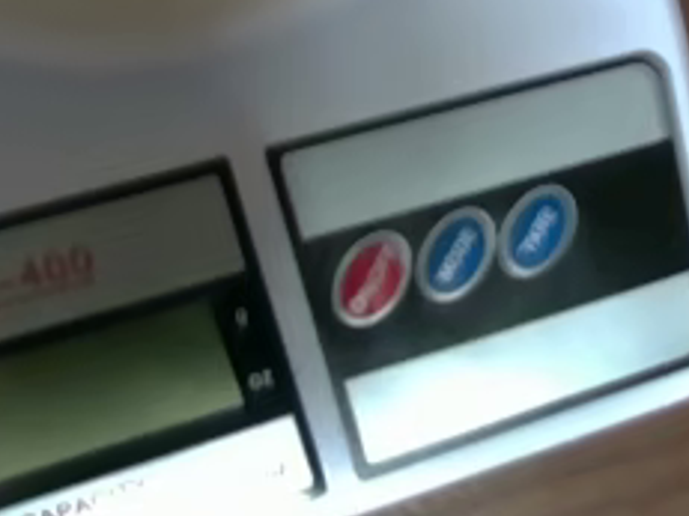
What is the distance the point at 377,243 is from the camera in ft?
0.51

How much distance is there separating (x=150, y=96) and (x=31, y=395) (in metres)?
0.05

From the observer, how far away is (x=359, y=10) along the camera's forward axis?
151 millimetres

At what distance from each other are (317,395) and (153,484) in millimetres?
28

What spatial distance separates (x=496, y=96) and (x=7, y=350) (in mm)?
83

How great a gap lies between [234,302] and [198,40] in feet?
0.13

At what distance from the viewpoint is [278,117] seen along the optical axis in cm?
15.0

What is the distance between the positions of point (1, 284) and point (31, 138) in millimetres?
21

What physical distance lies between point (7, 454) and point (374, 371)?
0.06 metres

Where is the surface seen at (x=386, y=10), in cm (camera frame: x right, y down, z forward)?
(0.7, -3.8, 15.1)

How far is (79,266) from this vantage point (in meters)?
0.15

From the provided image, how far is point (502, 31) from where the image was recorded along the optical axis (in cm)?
15.4

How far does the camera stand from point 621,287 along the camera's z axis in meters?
0.16

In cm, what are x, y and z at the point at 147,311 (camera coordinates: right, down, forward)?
(-2.9, 0.8, 15.0)

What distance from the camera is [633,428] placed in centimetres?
17.9

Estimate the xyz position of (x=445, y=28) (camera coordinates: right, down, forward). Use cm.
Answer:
(1.6, -3.6, 15.3)

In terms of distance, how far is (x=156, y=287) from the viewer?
0.492 feet

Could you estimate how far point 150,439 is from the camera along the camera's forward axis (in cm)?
15.2
